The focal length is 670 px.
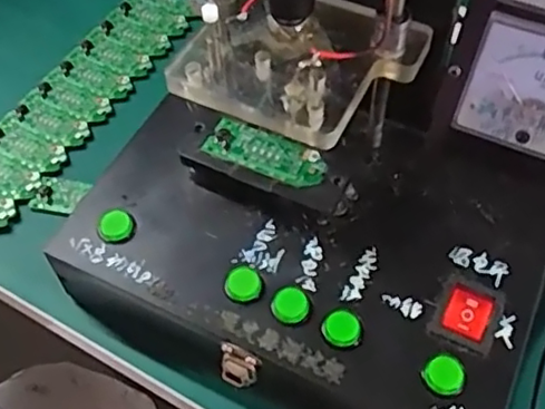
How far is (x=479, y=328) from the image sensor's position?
297 mm

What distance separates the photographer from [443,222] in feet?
1.086

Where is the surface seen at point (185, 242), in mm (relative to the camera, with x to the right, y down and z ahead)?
(-42, 17, 325)

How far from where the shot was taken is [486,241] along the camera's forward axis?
1.061 feet

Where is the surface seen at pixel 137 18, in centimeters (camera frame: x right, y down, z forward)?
(-9.8, -13.6, 47.9)

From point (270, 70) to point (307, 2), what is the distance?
3.4 centimetres

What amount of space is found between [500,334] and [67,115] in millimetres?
290

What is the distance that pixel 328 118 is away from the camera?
11.05 inches

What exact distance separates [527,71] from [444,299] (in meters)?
0.110

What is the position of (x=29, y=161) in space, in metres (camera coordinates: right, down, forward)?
(-0.149, -0.027, 0.410)

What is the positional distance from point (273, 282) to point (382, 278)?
0.050 metres

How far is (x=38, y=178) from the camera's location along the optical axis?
0.404 metres

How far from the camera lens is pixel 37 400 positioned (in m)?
0.599

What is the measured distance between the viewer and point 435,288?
1.019ft

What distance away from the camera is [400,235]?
0.326 m

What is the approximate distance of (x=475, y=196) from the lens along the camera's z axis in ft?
1.107
